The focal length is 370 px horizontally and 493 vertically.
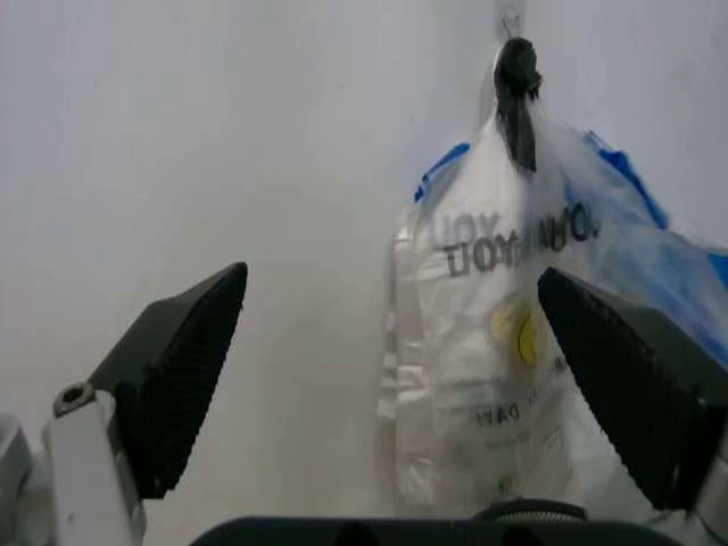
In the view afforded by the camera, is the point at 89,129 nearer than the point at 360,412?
Yes

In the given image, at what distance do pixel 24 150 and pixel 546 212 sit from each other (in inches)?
23.80

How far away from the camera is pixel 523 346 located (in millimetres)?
430

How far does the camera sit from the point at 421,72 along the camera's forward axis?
444mm

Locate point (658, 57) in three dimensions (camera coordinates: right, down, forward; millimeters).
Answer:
(407, -221, 494)

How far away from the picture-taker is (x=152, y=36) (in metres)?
0.39

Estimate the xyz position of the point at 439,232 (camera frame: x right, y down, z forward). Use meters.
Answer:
(0.096, -0.038, 0.444)

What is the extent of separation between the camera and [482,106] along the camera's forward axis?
1.516ft

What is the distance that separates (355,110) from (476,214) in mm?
171

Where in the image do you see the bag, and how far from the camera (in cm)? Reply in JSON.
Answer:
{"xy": [489, 341], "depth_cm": 42.9}

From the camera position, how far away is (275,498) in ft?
1.63

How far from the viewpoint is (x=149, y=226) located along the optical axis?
42.1cm

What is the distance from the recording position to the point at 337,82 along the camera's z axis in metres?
0.43

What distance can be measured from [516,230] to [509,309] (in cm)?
7.1

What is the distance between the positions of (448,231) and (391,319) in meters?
0.11

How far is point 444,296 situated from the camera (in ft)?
1.45
